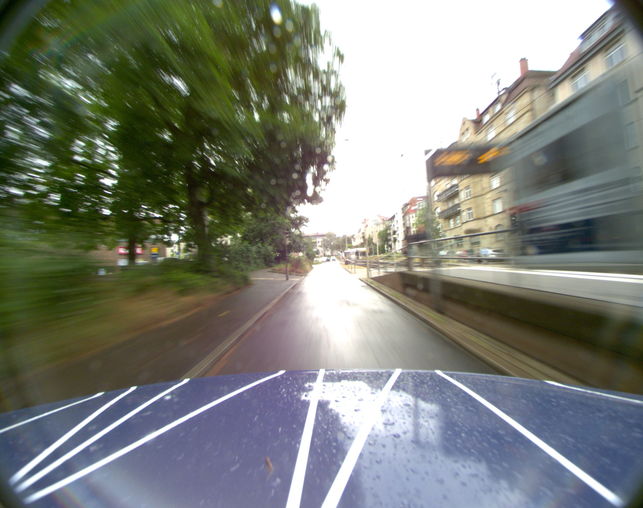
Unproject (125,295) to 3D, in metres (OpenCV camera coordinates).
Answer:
(-4.50, 0.88, 5.16)

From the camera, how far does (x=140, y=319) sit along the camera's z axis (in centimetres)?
490

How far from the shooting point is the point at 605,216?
2.13m

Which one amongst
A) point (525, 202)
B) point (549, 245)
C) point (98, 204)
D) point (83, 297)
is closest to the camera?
point (549, 245)

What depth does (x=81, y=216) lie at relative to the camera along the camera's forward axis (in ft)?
52.8

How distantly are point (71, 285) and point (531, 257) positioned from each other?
7924mm

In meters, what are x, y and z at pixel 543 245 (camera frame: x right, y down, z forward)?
(2.68, -0.14, 2.74)

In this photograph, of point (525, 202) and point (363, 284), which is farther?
point (363, 284)

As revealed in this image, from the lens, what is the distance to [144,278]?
671cm

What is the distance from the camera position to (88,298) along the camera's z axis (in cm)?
463

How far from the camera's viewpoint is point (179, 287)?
715 cm

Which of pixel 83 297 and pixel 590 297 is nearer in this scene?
pixel 590 297

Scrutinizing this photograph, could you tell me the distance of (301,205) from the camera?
31.8 feet

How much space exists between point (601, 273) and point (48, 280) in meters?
7.53

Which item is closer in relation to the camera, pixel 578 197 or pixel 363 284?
pixel 578 197

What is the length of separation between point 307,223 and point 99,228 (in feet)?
76.7

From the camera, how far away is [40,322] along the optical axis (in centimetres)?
375

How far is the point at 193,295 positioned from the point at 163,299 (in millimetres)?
1176

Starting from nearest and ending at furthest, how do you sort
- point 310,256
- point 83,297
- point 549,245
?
1. point 549,245
2. point 83,297
3. point 310,256

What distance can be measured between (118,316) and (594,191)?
24.9ft

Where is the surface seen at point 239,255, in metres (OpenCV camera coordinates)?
(-7.22, -0.12, 19.54)

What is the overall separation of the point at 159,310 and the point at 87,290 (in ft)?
4.76

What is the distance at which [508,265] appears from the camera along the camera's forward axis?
3.32m
